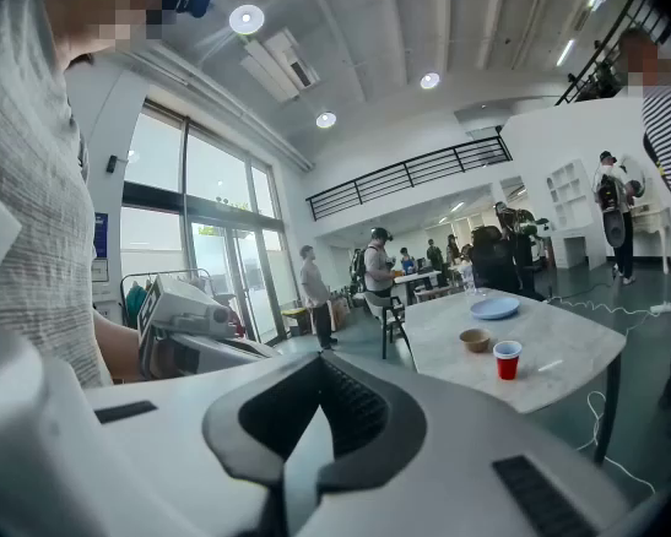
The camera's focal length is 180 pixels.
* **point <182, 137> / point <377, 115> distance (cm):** 497
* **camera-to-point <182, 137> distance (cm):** 215
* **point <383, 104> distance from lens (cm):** 429
